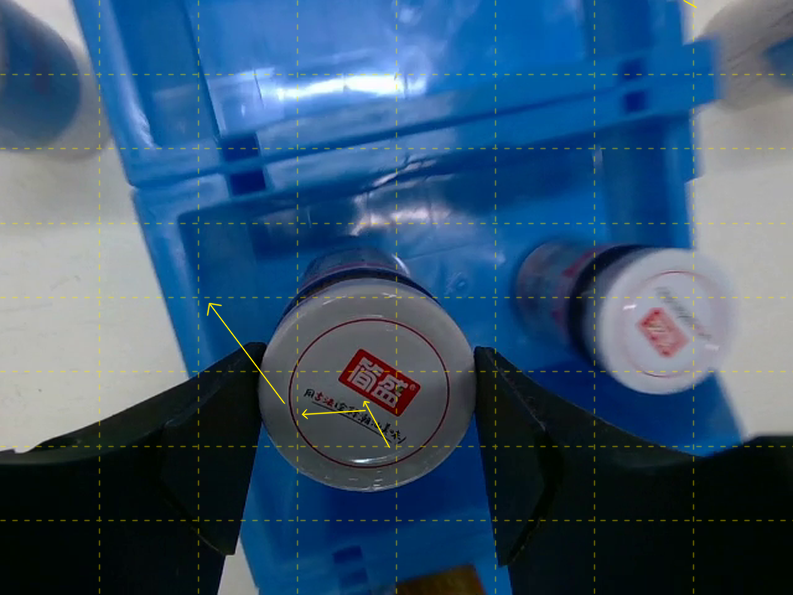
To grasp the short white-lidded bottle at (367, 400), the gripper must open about 5.9 centimeters.
